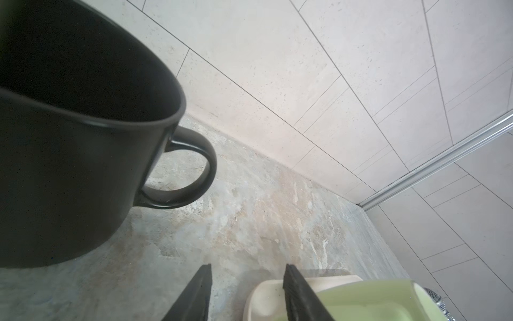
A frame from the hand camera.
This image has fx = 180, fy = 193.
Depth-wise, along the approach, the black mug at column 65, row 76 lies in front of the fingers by 5.0 cm.
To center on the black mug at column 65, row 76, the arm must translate left.
